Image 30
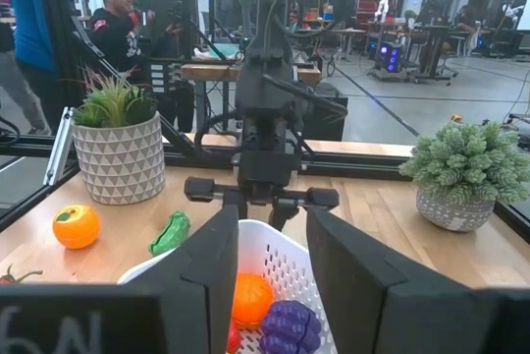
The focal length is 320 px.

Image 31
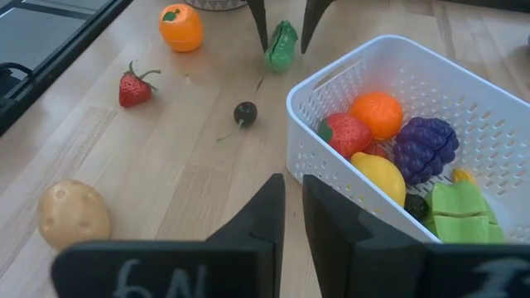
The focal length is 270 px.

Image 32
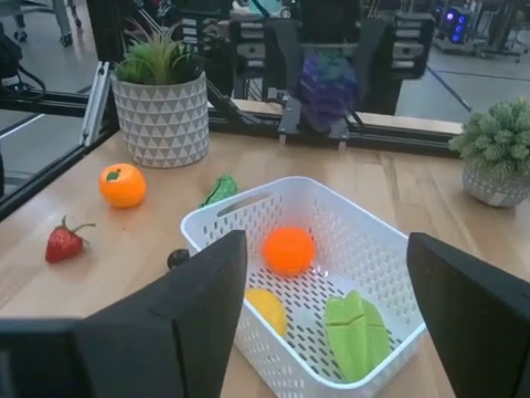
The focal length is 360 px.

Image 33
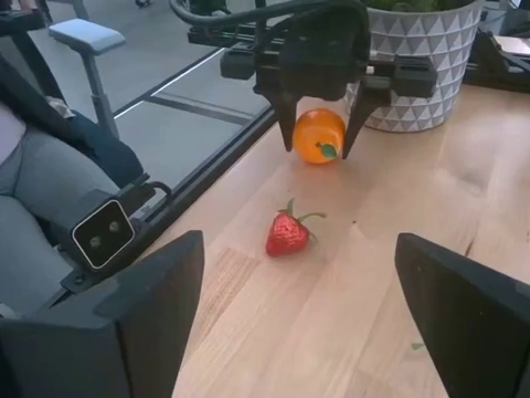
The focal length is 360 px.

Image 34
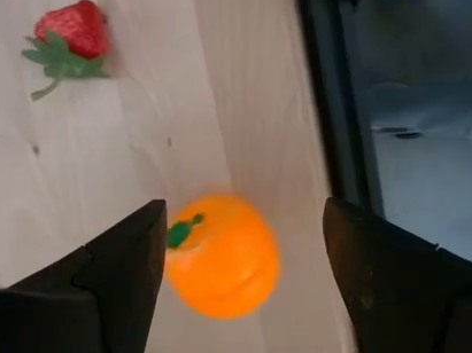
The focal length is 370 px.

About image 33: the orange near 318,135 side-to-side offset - Right: 0.038 meters.
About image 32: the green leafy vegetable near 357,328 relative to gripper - Right: 0.040 meters / down: 0.139 meters / forward: 0.129 meters.
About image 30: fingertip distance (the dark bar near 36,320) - 0.082 meters.
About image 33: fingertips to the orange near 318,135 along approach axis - 0.247 meters.
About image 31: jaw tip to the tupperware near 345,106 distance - 0.186 meters.
